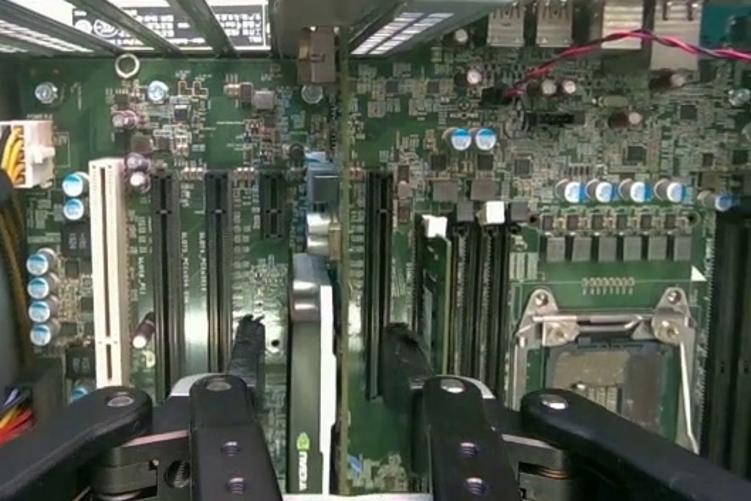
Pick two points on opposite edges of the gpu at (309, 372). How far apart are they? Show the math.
True size ≈ 1.2 cm
Opposite edges: (290, 372), (335, 373)
Size in the image = √((335 - 290)² + (373 - 372)²) = 45 px
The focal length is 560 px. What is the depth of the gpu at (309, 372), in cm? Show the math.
Depth = focal length · true size / size in the image = 560 · 1.2 / 45 = 14.9 cm
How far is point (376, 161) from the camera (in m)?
0.22
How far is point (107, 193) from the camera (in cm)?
20.1
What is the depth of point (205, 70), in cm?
21.1
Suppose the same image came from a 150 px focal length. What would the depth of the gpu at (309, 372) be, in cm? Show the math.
Depth = focal length · true size / size in the image = 150 · 1.2 / 45 = 4.0 cm
